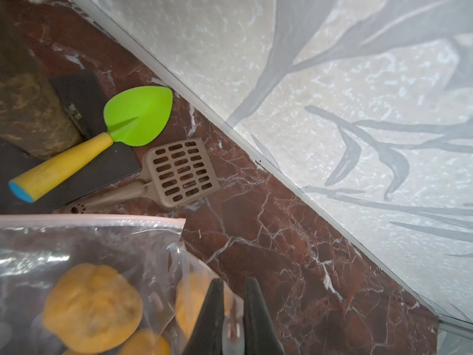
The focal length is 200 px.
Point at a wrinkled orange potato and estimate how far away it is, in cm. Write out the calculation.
Position in the image: (92, 312)
Endpoints: (59, 279), (126, 339)
Span in pixels = sqrt((126 - 59)^2 + (339 - 279)^2) = 90 px
Actual span: about 8.5 cm
Distance = focal length * actual span / span in pixels = 200 * 8.5 / 90 = 18.9 cm
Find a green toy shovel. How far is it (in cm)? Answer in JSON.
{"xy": [138, 110], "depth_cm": 28.0}
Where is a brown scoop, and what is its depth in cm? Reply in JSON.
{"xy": [179, 179], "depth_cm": 27.6}
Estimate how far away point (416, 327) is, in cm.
50.0
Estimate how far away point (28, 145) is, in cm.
18.5
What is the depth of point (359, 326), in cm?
41.2
